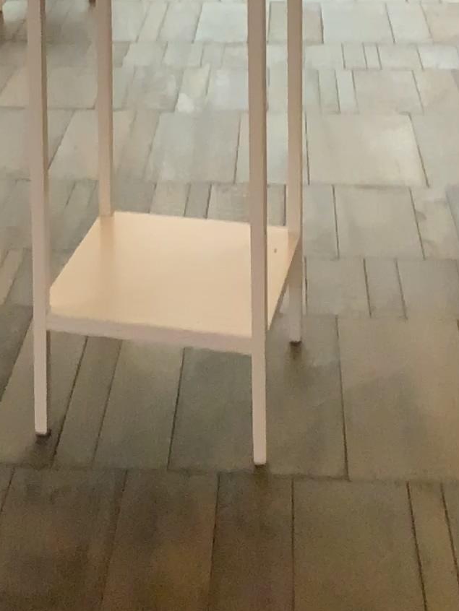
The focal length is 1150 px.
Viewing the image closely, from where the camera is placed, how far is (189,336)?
2232mm

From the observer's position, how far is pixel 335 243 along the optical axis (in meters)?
3.13

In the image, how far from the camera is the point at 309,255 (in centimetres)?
306

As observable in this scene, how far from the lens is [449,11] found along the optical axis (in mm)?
4934

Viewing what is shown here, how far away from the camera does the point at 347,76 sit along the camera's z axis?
4.27m

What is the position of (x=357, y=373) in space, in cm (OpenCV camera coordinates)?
(28, 15, 260)

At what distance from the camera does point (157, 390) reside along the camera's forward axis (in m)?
2.54

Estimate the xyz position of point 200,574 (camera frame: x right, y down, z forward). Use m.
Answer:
(-0.05, 0.47, 2.07)

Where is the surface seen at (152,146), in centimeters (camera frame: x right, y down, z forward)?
(-26, -53, 380)

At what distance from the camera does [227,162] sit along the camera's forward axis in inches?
141

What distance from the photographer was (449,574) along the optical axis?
2073mm

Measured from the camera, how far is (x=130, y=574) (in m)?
2.06
